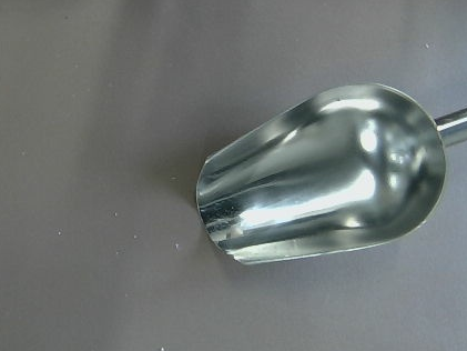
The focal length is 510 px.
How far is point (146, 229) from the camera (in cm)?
33.0
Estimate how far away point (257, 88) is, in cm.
35.2
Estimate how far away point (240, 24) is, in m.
0.36
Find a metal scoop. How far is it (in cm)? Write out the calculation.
Position in the image: (343, 172)
Edge pixels: (351, 85), (375, 244)
Apparent size = sqrt((375 - 351)^2 + (244 - 85)^2) = 161 px
Real size ≈ 9.8 cm
Distance from the camera = focal length * real size / apparent size = 510 * 9.8 / 161 = 31.0 cm
